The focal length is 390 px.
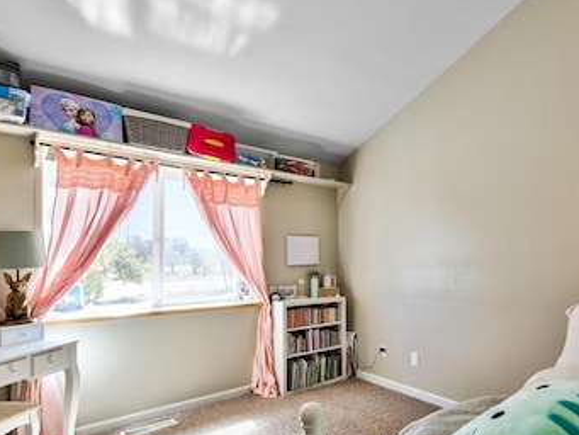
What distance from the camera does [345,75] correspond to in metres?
3.06

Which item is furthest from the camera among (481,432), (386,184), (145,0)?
(386,184)

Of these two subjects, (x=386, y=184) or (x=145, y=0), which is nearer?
(x=145, y=0)

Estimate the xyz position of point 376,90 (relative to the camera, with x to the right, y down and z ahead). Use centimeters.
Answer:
(77, -105, 324)

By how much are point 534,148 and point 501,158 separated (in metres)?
0.24

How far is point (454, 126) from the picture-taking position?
9.72 ft

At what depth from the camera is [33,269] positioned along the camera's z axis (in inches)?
112

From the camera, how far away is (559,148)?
7.31 feet

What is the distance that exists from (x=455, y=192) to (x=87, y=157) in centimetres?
264

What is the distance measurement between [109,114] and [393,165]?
2.20 m

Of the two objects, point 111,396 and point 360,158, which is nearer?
point 111,396

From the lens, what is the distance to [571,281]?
210 centimetres

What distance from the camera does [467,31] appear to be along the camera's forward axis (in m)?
2.72

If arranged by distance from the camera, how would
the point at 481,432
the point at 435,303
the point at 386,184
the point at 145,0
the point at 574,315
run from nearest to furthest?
the point at 481,432
the point at 574,315
the point at 145,0
the point at 435,303
the point at 386,184

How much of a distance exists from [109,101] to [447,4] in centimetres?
249

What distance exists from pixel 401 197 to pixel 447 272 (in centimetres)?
84

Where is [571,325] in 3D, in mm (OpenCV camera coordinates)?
(1633, 623, 1862)

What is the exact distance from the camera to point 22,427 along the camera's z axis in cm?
261

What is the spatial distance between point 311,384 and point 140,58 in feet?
9.38

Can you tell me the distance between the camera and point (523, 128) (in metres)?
2.45

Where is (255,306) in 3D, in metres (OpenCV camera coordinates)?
(-0.24, 0.82, 3.64)

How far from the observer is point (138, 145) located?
3168 millimetres

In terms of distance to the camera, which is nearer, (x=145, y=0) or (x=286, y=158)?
(x=145, y=0)
